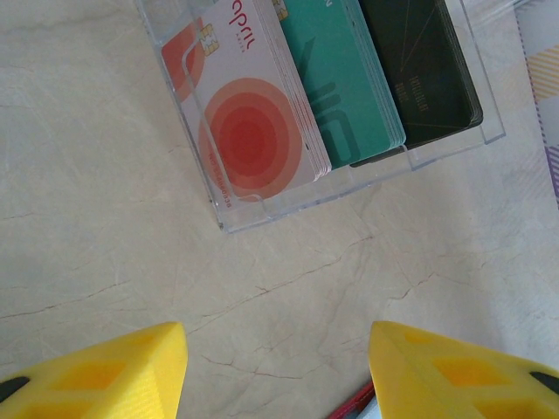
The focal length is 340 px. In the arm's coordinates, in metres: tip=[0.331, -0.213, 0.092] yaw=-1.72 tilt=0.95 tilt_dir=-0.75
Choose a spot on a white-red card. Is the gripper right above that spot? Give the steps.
White-red card: pixel (249, 131)
Where the gripper would land: (172, 328)
Error right in the image ≈ 0.014 m
Error up in the image ≈ 0.083 m
Image right, in the arm's axes = (cos(yaw), sin(yaw)) = (cos(-1.72), sin(-1.72)) = (-0.149, -0.989)
Image up, in the arm's axes = (-sin(yaw), cos(yaw)) = (0.989, -0.149)
Move = error right · image right + error up · image up = 0.014 · (-0.149, -0.989) + 0.083 · (0.989, -0.149) = (0.080, -0.026) m
Goal = tip + move = (0.331, -0.213) + (0.080, -0.026) = (0.411, -0.239) m
Length of the move = √(0.080² + (-0.026)²) = 0.084 m
Lined up (within 0.02 m)? 0.084 ≥ 0.02, so no
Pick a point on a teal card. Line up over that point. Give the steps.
Teal card: pixel (345, 83)
Where the gripper would land: (172, 328)
Error right in the image ≈ 0.038 m
Error up in the image ≈ 0.099 m
Image right, in the arm's axes = (cos(yaw), sin(yaw)) = (cos(-1.72), sin(-1.72)) = (-0.149, -0.989)
Image up, in the arm's axes = (-sin(yaw), cos(yaw)) = (0.989, -0.149)
Move = error right · image right + error up · image up = 0.038 · (-0.149, -0.989) + 0.099 · (0.989, -0.149) = (0.092, -0.052) m
Goal = tip + move = (0.331, -0.213) + (0.092, -0.052) = (0.423, -0.265) m
Length of the move = √(0.092² + (-0.052)²) = 0.106 m
Lined up already (within 0.02 m)? 0.106 ≥ 0.02, so no
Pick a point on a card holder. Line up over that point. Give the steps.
Card holder: pixel (354, 403)
Where the gripper would land: (172, 328)
Error right in the image ≈ 0.113 m
Error up in the image ≈ -0.046 m
Image right, in the arm's axes = (cos(yaw), sin(yaw)) = (cos(-1.72), sin(-1.72)) = (-0.149, -0.989)
Image up, in the arm's axes = (-sin(yaw), cos(yaw)) = (0.989, -0.149)
Move = error right · image right + error up · image up = 0.113 · (-0.149, -0.989) + (-0.046) · (0.989, -0.149) = (-0.062, -0.105) m
Goal = tip + move = (0.331, -0.213) + (-0.062, -0.105) = (0.269, -0.318) m
Length of the move = √((-0.062)² + (-0.105)²) = 0.122 m
Lined up already (within 0.02 m)? 0.122 ≥ 0.02, so no
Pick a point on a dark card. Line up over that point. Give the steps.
Dark card: pixel (419, 61)
Where the gripper would land: (172, 328)
Error right in the image ≈ 0.059 m
Error up in the image ≈ 0.106 m
Image right, in the arm's axes = (cos(yaw), sin(yaw)) = (cos(-1.72), sin(-1.72)) = (-0.149, -0.989)
Image up, in the arm's axes = (-sin(yaw), cos(yaw)) = (0.989, -0.149)
Move = error right · image right + error up · image up = 0.059 · (-0.149, -0.989) + 0.106 · (0.989, -0.149) = (0.096, -0.074) m
Goal = tip + move = (0.331, -0.213) + (0.096, -0.074) = (0.427, -0.287) m
Length of the move = √(0.096² + (-0.074)²) = 0.121 m
Lined up already (within 0.02 m)? 0.121 ≥ 0.02, so no
